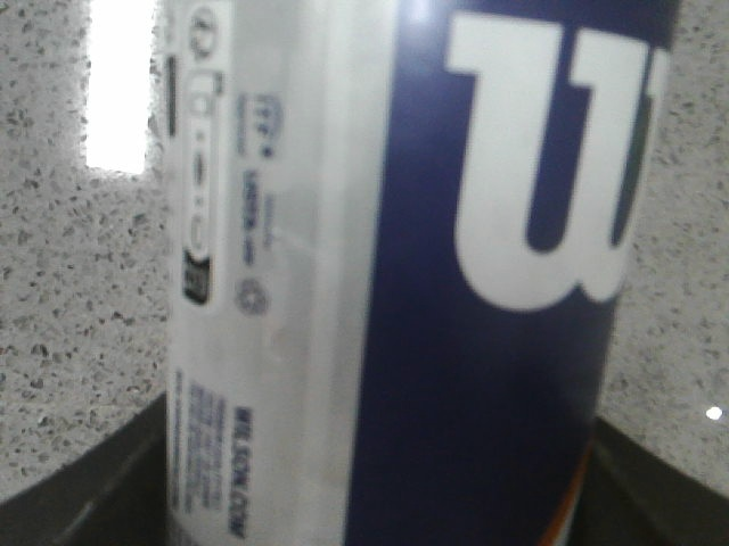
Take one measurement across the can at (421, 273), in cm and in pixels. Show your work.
Actual size ≈ 6.5 cm
Endpoints: (170, 273), (625, 273)
Apparent size = 625 - 170 = 455 px
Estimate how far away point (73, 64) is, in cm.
14.4
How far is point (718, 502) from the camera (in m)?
0.07
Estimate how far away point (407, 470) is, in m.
0.07
